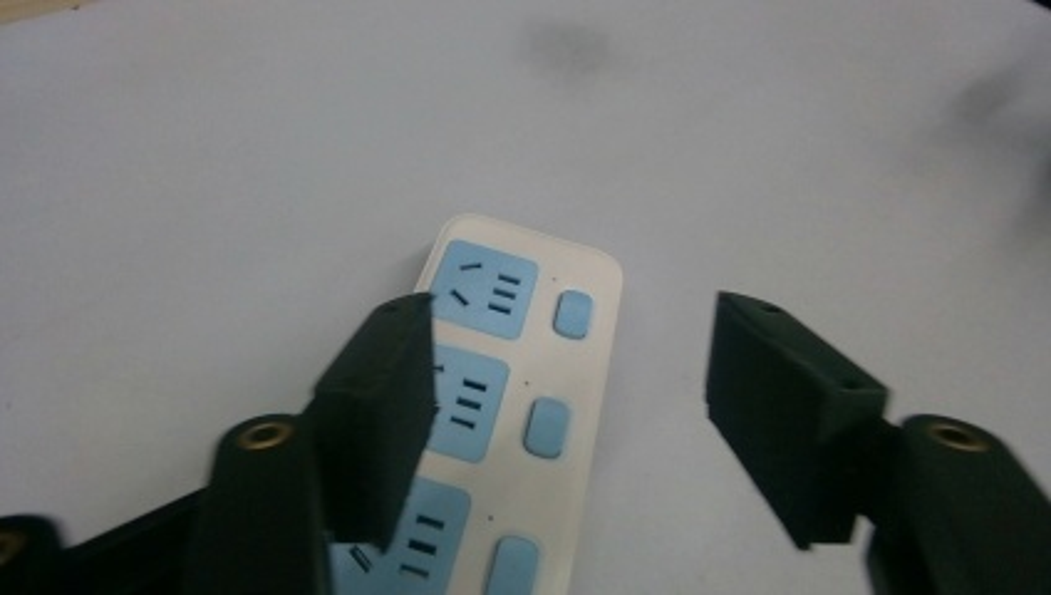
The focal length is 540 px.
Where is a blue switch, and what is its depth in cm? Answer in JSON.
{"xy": [549, 415], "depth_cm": 17.2}
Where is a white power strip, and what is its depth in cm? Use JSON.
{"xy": [524, 286], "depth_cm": 19.5}
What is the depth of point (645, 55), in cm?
32.4
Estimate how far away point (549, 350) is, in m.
0.18
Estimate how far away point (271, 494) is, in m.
0.06
